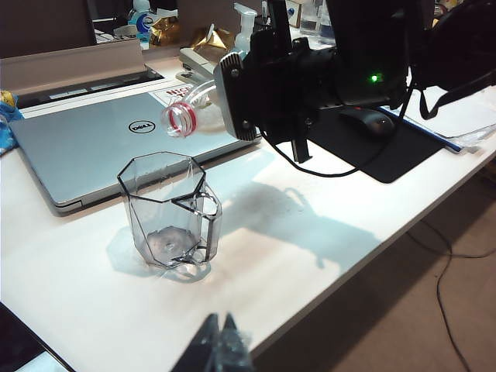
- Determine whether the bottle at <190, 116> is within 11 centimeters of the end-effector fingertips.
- no
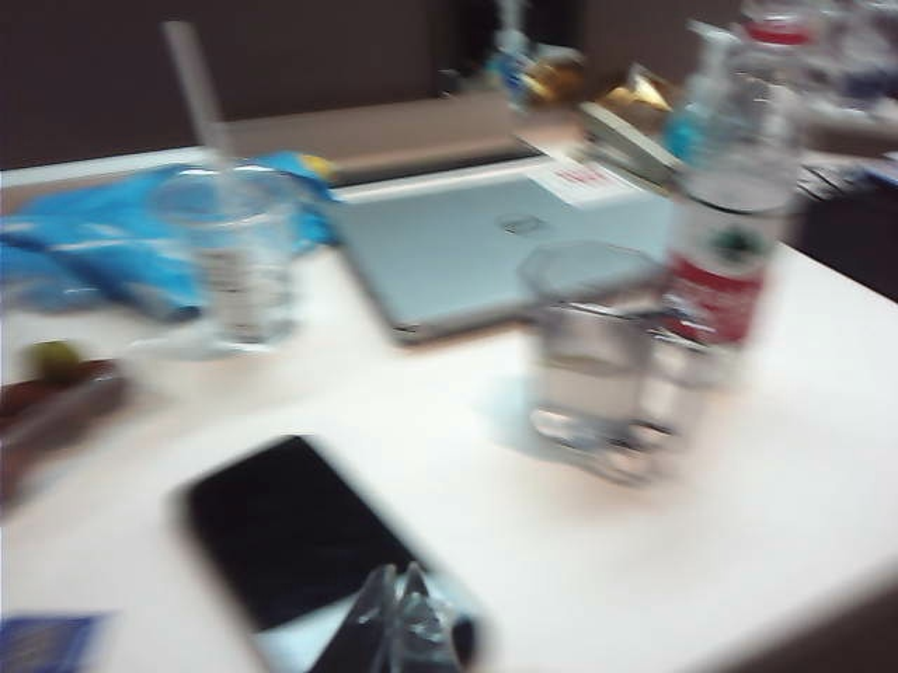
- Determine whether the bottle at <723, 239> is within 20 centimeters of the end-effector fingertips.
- no
